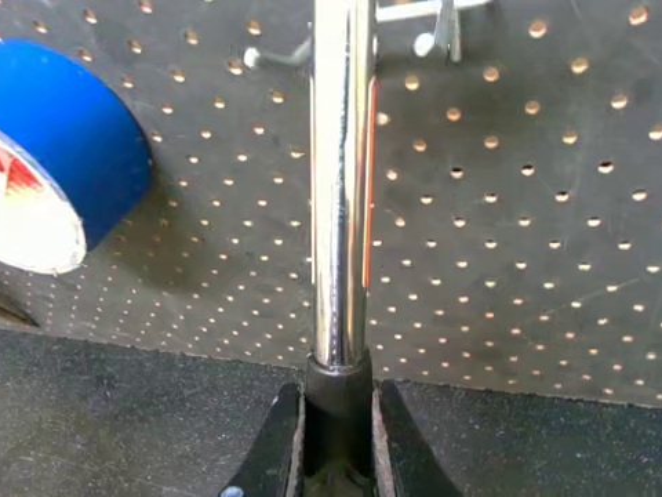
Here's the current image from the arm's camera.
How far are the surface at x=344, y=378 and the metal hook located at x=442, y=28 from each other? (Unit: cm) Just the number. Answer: 11.2
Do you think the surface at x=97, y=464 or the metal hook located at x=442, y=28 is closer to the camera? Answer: metal hook located at x=442, y=28
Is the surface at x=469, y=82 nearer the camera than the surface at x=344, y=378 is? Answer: No
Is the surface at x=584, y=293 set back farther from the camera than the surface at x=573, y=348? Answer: No
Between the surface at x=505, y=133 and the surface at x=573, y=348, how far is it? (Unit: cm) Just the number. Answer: 13.7
